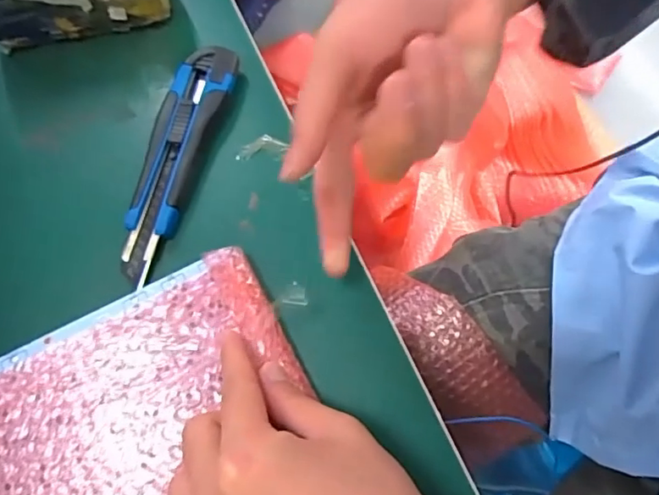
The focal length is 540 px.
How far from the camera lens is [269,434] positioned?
0.760ft

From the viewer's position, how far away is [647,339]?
1.269 ft

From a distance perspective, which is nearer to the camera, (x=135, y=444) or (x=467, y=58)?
(x=467, y=58)

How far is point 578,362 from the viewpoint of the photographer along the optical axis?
438mm

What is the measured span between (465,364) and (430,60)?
0.273 metres

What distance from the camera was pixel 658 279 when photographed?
1.273 feet

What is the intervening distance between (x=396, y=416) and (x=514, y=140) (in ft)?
2.898

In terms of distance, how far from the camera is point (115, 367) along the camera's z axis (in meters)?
0.301

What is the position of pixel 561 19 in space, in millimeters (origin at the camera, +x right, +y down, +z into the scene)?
(99, -98, 232)

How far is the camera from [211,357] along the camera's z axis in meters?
0.305

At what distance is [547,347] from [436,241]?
0.493m

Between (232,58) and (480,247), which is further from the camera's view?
(480,247)

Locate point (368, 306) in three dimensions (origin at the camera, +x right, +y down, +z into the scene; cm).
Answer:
(2.5, 3.7, 33.7)

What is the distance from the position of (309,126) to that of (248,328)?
0.124m

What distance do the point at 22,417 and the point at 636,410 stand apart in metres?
0.405

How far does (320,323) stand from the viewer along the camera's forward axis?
1.092ft

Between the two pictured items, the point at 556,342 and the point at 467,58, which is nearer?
the point at 467,58

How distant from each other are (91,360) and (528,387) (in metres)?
0.333

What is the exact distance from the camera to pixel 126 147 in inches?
17.04

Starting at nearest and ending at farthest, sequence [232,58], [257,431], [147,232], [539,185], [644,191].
[257,431], [147,232], [232,58], [644,191], [539,185]

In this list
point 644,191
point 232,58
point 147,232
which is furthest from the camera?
point 644,191

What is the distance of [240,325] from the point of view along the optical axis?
307mm

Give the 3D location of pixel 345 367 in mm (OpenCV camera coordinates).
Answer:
(9, 72, 324)
